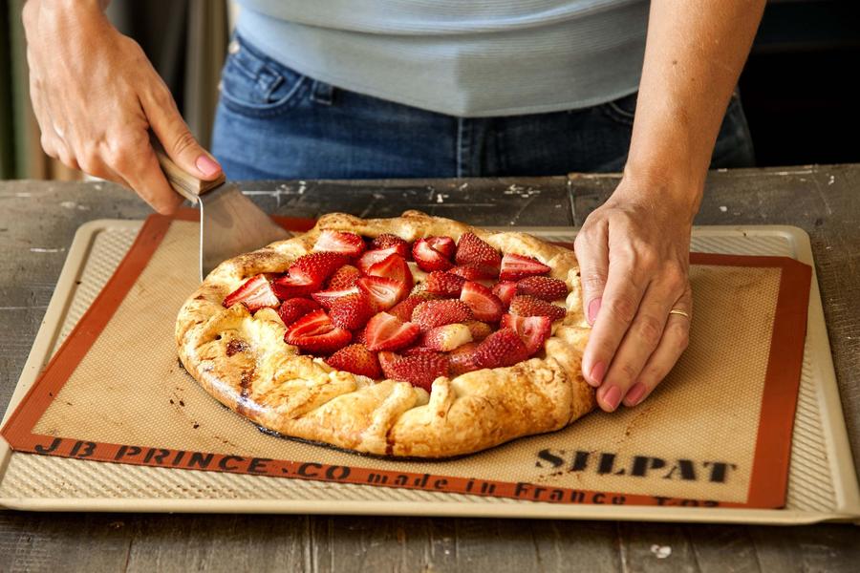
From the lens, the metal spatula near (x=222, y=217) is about 1000 mm away.
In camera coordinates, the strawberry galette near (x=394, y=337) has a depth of 891 mm.
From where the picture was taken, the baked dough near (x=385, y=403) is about 852 mm away.
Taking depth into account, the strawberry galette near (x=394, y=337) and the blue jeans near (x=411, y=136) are 280 mm apart.
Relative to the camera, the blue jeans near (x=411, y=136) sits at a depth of 1132 mm.
